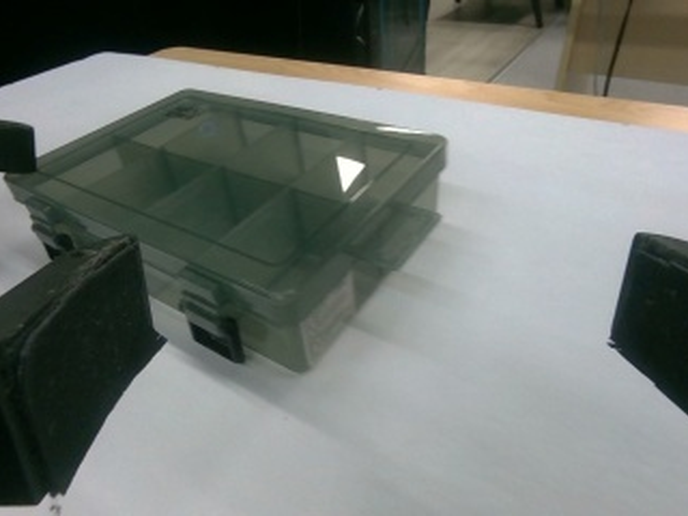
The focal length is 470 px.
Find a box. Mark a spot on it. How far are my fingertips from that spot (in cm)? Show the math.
Where the fingertips would meet: at (384, 285), depth ≈ 11.2 cm
Box: at (213, 183), depth ≈ 24.1 cm
Forward = object depth - fingertip depth = 24.1 - 11.2 = 12.9 cm
Right of the fingertips ≈ -7.8 cm
Down from the fingertips ≈ -4.5 cm
Distance = sqrt(forward^2 + right^2 + down^2) = sqrt(12.9^2 + (-7.8)^2 + (-4.5)^2) = 15.7 cm
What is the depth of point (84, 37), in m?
0.928
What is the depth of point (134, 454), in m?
0.166
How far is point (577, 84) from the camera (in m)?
1.483
